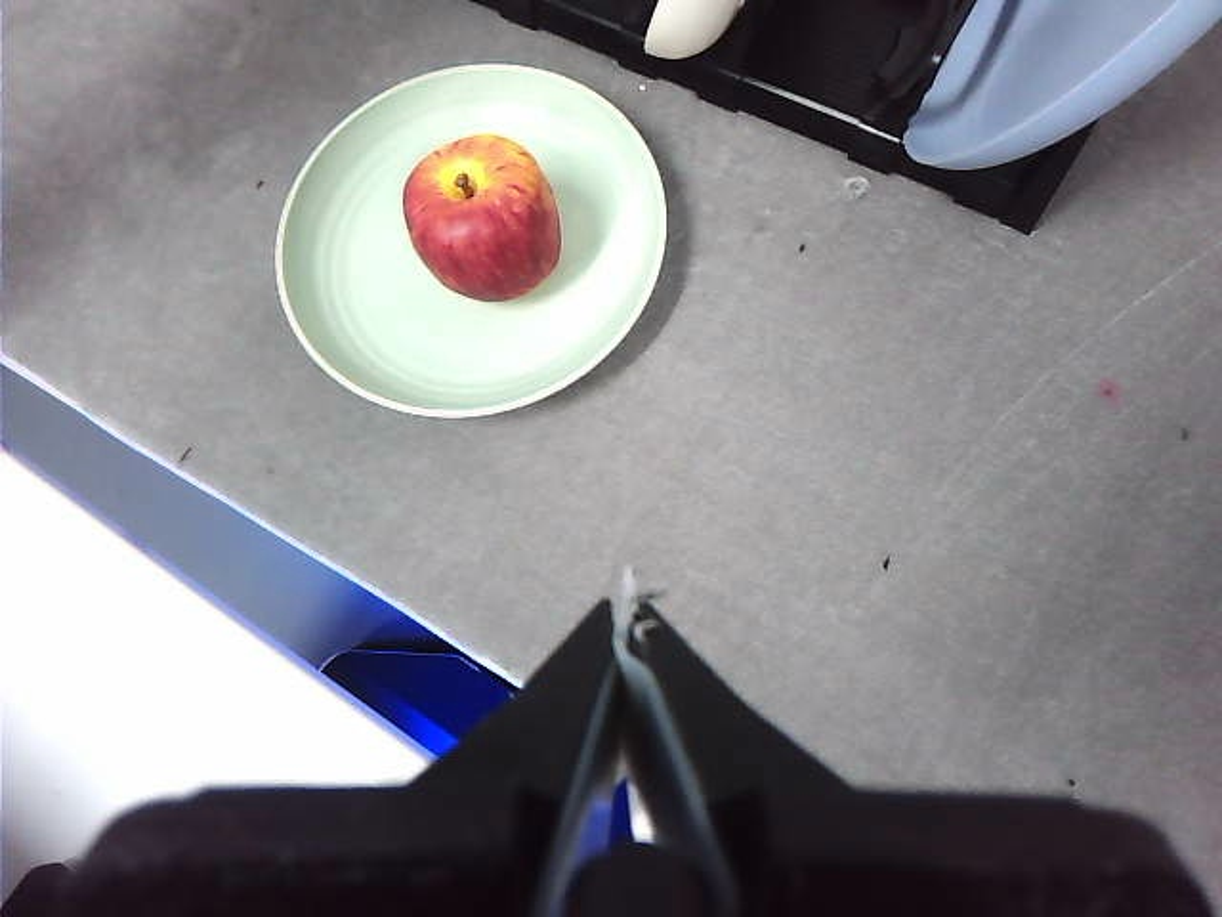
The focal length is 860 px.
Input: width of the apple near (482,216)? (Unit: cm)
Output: It's about 6.8 cm across.
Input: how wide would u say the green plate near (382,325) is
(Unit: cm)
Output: The green plate near (382,325): about 19.7 cm.
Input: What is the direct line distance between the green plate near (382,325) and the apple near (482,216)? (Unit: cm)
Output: Roughly 9.5 cm in a straight line.
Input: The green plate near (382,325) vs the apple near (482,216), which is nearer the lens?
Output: It's the apple.
